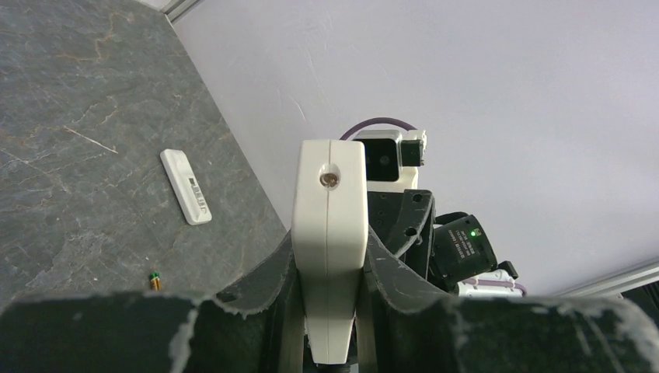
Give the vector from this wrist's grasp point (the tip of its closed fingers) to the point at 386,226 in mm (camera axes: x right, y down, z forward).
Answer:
(41, 11, 107)

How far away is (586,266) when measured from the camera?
742mm

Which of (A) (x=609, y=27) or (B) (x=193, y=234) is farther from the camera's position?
(A) (x=609, y=27)

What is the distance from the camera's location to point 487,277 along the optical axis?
0.466 meters

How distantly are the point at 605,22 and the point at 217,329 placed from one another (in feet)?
2.864

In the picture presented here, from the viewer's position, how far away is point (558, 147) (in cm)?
70.4

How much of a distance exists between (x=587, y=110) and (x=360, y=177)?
79.0 centimetres

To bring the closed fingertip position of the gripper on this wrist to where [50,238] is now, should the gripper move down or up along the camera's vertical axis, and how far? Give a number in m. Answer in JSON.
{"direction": "down", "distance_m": 0.034}

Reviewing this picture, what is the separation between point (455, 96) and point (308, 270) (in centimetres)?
71.5

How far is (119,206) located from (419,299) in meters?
0.466

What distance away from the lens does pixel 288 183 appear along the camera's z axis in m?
0.829

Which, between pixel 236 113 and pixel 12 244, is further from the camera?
pixel 236 113

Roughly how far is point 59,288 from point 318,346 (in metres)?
0.330

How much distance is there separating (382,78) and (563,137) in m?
0.401

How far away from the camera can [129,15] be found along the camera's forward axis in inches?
25.25

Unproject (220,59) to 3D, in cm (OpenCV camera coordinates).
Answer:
(-27.6, -30.8, 80.4)

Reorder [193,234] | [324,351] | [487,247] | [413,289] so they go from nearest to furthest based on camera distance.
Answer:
[413,289] < [324,351] < [487,247] < [193,234]

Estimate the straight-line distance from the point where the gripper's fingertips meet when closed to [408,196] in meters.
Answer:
0.125

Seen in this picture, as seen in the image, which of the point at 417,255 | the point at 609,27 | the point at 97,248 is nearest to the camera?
the point at 417,255

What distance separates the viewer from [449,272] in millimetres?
307

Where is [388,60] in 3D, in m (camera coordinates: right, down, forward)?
(0.119, -0.279, 0.735)

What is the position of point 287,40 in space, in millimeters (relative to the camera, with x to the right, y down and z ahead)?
(-108, -339, 768)

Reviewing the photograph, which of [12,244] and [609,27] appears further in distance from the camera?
[609,27]

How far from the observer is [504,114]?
2.335ft

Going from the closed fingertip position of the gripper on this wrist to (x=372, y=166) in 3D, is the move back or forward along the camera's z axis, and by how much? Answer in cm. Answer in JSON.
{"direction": "forward", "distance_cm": 14.9}

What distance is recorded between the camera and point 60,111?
417 millimetres

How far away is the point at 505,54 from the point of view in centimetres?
68.8
